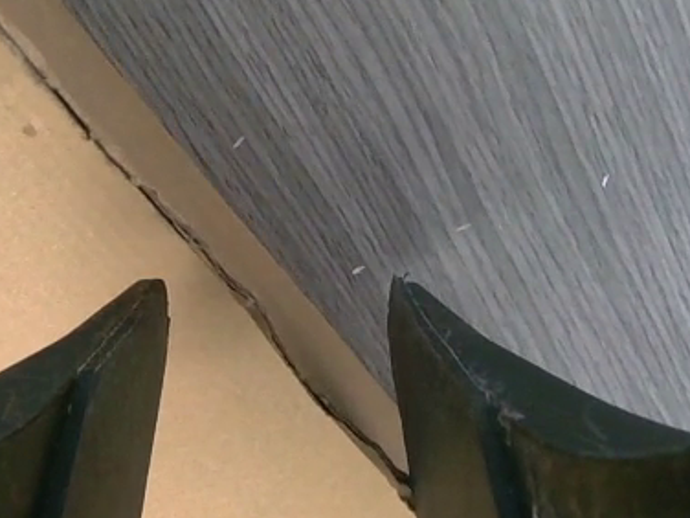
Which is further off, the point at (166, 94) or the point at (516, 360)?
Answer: The point at (166, 94)
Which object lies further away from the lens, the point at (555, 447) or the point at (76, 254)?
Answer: The point at (76, 254)
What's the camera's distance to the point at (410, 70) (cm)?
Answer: Approximately 15.9 centimeters
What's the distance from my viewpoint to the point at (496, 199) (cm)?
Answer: Approximately 17.5 centimeters
